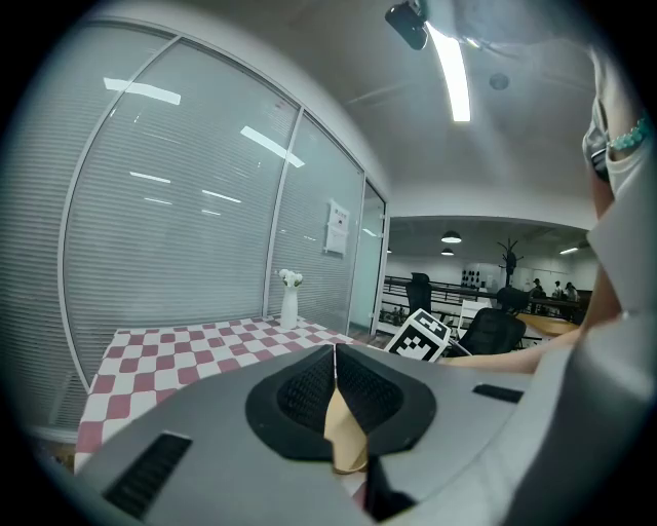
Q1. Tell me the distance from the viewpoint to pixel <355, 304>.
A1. 2.03 m.

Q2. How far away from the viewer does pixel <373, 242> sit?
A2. 2.28 m.

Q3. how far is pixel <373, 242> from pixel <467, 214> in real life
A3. 1.65 m.

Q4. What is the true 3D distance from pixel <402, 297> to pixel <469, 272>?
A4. 2.12 m.

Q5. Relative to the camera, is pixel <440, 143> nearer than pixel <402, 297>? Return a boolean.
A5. True

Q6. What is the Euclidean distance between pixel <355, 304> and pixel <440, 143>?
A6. 2.87 m.

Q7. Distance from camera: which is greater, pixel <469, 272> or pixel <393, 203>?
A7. Pixel <469, 272>.

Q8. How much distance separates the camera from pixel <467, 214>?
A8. 1.92 m.

